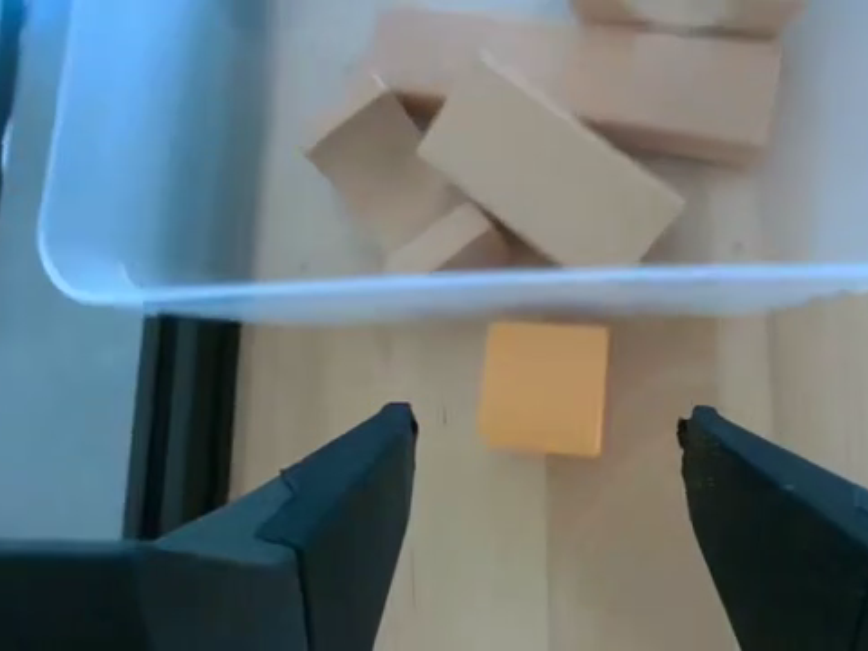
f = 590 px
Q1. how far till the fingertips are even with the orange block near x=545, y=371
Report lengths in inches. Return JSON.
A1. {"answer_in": 1.3}

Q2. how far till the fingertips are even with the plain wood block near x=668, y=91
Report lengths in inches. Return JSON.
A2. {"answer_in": 2.9}

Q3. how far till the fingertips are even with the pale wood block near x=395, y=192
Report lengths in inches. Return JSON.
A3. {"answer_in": 3.1}

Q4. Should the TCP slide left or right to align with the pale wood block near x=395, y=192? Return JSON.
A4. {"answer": "left"}

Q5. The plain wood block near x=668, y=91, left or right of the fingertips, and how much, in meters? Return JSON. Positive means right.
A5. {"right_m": 0.037}

